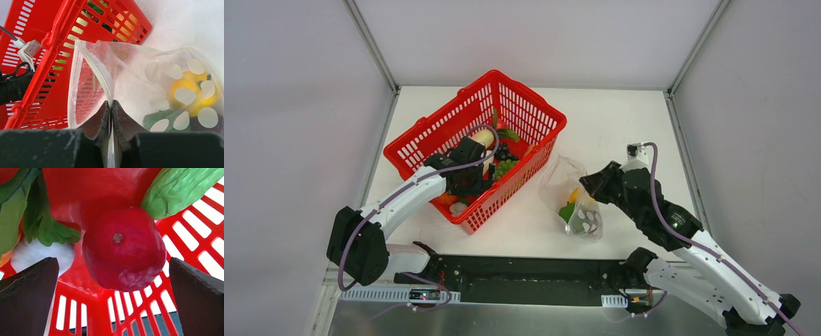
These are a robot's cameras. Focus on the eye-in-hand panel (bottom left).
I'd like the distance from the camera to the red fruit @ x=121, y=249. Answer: ~14.6 cm
